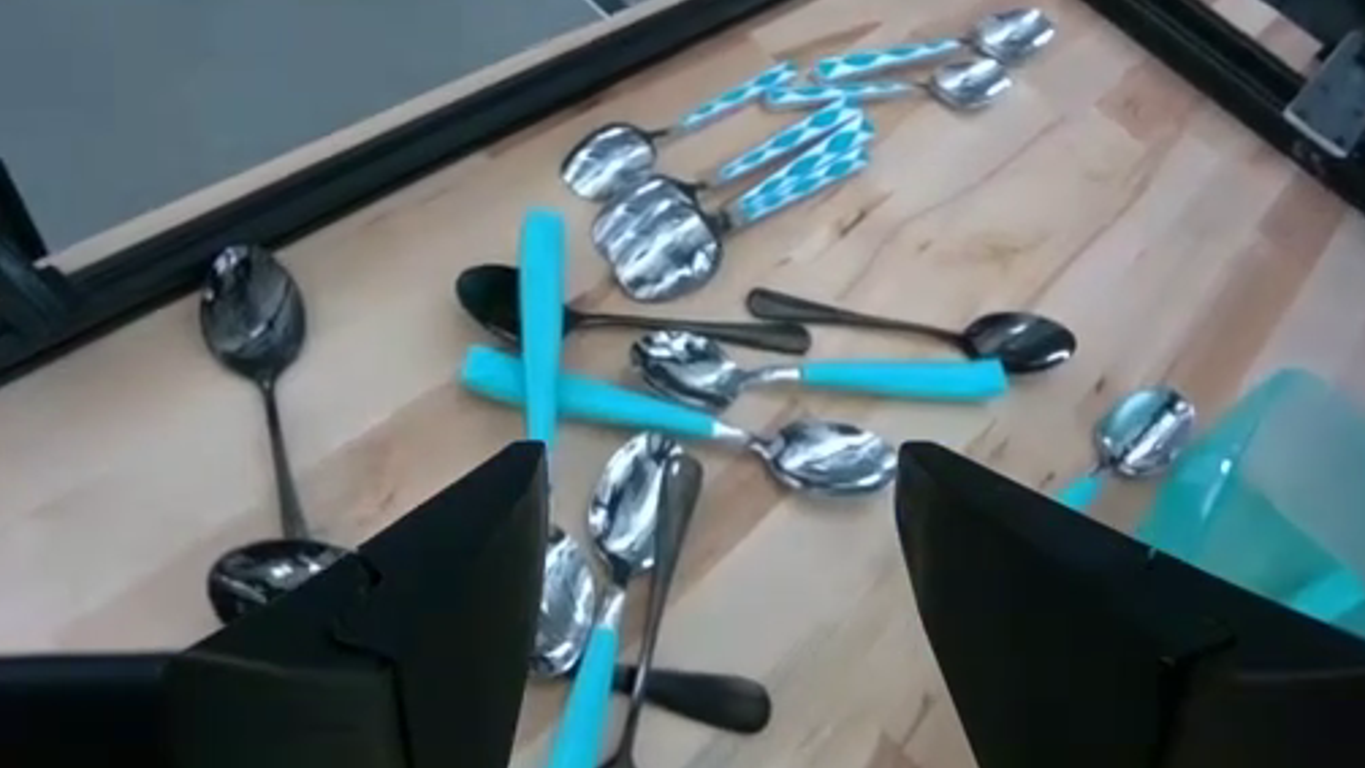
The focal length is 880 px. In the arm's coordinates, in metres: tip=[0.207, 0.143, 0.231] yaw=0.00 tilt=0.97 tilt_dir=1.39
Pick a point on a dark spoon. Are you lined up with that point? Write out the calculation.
Dark spoon: pixel (487, 289)
Going straight down, the gripper lands at: (497, 764)
Error right in the image ≈ -0.025 m
Error up in the image ≈ 0.180 m
Image right, in the arm's axes = (cos(yaw), sin(yaw)) = (cos(0.00), sin(0.00)) = (1.000, 0.000)
Image up, in the arm's axes = (-sin(yaw), cos(yaw)) = (0.000, 1.000)
Move = error right × image right + error up × image up = -0.025 × (1.000, 0.000) + 0.180 × (0.000, 1.000) = (-0.025, 0.180) m
New position = tip + move = (0.207, 0.143) + (-0.025, 0.180) = (0.182, 0.323) m
Length of the move = √((-0.025)² + 0.180²) = 0.182 m
Lined up (within 0.02 m)? 0.182 ≥ 0.02, so no
